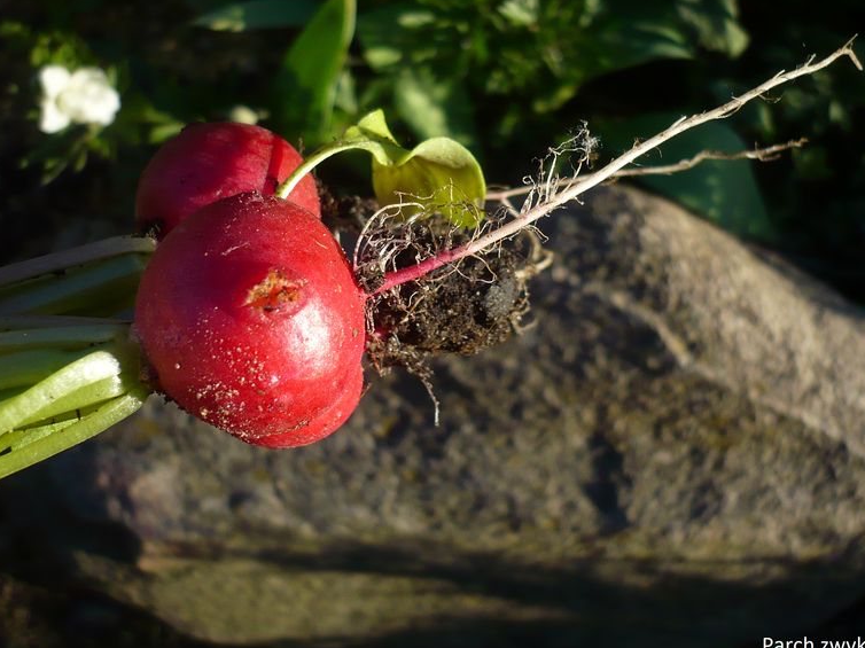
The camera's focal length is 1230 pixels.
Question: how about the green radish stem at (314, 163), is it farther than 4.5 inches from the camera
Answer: yes

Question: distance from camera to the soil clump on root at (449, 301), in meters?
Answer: About 0.189 meters.

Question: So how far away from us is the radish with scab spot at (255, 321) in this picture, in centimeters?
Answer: Around 16.4 centimeters.

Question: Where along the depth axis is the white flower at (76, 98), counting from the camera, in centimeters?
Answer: It's about 22.3 centimeters away.

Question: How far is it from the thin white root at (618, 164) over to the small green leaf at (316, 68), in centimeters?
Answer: Approximately 6.0 centimeters.

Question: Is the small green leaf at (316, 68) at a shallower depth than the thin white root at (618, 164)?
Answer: no

